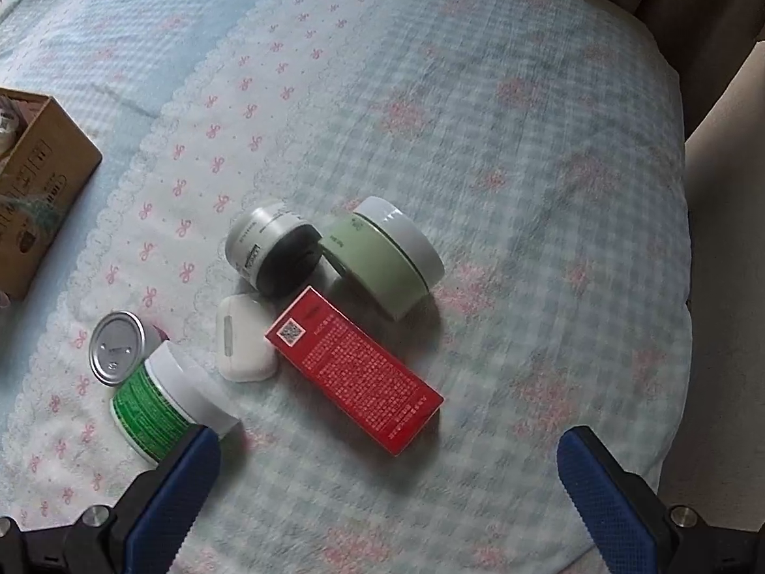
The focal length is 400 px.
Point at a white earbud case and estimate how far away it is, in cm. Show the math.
Location: (242, 338)
Edge pixels: (247, 293), (247, 382)
Apparent size = 382 - 293 = 89 px
True size: about 5.8 cm
Depth = focal length * true size / apparent size = 400 * 5.8 / 89 = 26.1 cm
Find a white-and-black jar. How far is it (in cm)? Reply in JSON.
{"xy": [272, 253], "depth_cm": 22.7}
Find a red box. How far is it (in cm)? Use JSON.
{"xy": [360, 370], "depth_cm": 21.9}
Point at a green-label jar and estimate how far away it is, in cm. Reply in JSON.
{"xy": [164, 400], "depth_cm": 19.3}
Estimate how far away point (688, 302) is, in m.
0.30
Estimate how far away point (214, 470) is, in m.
0.10
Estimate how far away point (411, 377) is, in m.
0.22
